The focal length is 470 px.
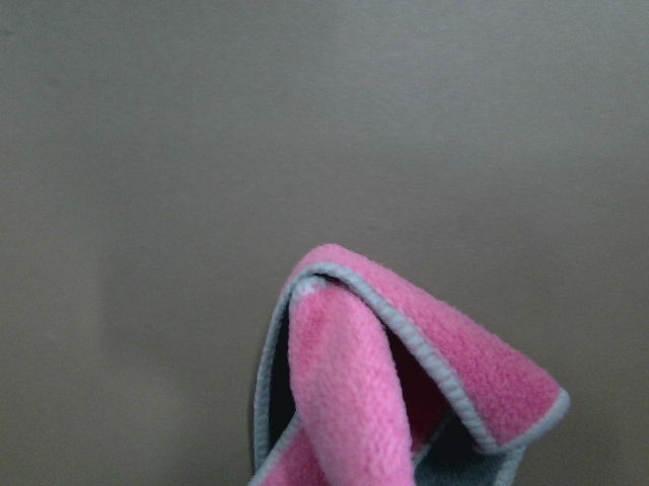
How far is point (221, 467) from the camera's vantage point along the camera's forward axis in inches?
7.47

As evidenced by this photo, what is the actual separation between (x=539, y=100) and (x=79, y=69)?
0.603 feet

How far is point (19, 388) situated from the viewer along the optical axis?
0.189 m

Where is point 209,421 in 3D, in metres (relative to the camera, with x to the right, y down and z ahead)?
(-0.047, 0.073, 0.189)

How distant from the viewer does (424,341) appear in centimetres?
12.2

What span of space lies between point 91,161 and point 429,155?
13.5 centimetres

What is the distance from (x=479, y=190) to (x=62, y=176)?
0.547 feet

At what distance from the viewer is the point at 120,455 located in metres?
0.190

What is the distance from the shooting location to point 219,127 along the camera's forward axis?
0.613 ft

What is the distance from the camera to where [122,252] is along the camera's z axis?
0.188 meters

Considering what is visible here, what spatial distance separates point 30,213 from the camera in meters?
0.188

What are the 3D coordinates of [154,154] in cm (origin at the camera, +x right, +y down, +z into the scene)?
(-6.8, -3.5, 18.7)

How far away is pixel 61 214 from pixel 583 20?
22.2 cm

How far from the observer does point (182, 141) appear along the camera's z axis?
0.187 m

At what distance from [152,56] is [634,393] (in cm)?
23.6

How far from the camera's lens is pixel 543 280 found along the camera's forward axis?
0.188 meters

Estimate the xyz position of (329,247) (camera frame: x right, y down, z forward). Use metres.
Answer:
(0.001, 0.002, 0.183)
